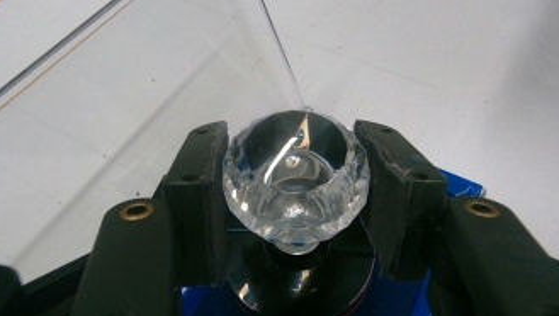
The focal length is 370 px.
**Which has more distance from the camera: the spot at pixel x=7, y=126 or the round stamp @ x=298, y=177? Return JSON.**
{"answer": "spot at pixel x=7, y=126"}

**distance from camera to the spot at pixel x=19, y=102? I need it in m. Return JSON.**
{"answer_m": 0.202}

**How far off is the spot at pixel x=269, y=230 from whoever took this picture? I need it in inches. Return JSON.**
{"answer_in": 3.1}

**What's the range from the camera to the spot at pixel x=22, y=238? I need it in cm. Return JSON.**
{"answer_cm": 15.8}

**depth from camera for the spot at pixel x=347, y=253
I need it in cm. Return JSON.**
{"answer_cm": 11.3}

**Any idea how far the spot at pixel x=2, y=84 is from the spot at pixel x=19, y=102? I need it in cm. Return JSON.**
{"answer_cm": 2.0}

